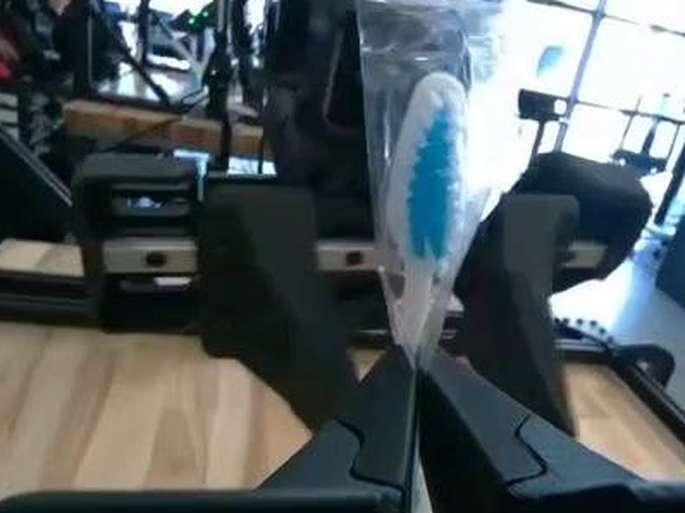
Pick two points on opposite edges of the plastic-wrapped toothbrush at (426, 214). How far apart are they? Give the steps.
True span ≈ 1.5 cm
Edge pixels: (384, 214), (461, 215)
Span in pixels = √((461 - 384)² + (215 - 214)²) = 77 px
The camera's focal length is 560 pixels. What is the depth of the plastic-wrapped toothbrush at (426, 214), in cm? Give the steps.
Distance from the camera = focal length · true span / span in pixels = 560 · 1.5 / 77 = 10.9 cm
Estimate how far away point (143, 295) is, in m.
0.181
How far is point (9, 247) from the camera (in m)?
0.641
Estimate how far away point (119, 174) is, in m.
0.146
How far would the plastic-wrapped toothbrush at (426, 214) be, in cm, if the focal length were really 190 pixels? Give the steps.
Distance from the camera = focal length · true span / span in pixels = 190 · 1.5 / 77 = 3.7 cm
